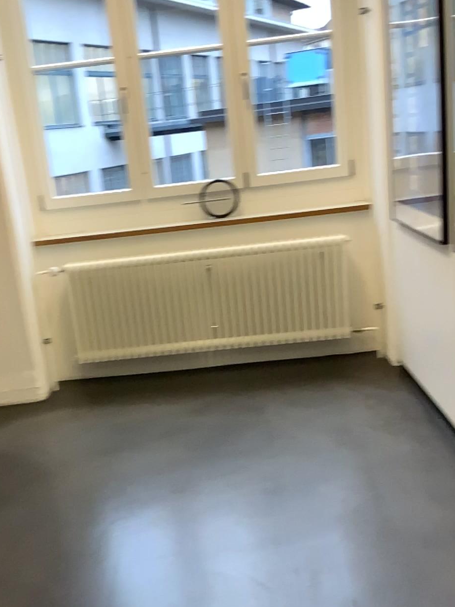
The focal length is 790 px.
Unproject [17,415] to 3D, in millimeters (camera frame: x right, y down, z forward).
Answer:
(-1165, 622, 4291)

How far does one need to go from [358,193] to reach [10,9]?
2221 mm

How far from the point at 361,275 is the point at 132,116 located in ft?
5.31

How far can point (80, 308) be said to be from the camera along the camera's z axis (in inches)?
178

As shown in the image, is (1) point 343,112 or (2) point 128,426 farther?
(1) point 343,112

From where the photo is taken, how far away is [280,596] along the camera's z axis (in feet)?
7.78

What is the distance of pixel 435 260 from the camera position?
10.9 feet

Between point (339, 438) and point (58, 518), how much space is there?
1310 mm

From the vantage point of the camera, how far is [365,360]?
15.2 ft

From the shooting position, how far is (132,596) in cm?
244

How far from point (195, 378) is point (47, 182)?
57.7 inches

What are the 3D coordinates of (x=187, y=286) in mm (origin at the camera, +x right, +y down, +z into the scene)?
(-231, -99, 4563)

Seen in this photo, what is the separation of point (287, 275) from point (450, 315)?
5.08ft

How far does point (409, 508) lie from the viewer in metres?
2.84

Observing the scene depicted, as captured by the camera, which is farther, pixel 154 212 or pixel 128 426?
pixel 154 212

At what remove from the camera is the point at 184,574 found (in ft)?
8.35

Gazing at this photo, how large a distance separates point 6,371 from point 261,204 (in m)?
1.77

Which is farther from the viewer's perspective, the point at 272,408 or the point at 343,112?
the point at 343,112

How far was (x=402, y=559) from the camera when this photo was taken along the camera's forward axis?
251cm

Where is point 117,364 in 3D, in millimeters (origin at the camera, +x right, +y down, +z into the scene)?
(-656, 360, 4652)

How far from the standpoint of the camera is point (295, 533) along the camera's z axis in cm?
274
